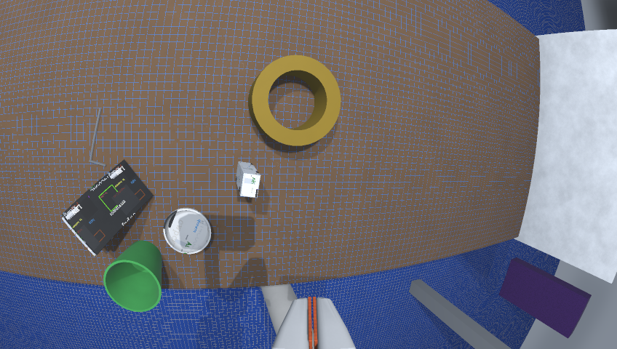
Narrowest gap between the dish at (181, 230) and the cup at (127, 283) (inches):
0.9
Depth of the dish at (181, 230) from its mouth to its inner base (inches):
0.5
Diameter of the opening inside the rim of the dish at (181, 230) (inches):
2.5
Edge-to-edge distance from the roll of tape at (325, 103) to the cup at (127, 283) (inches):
8.7
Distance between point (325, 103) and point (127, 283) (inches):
14.6
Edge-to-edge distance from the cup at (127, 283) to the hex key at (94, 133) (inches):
4.6
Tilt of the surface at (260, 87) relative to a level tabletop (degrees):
0
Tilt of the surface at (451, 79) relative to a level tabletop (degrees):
0
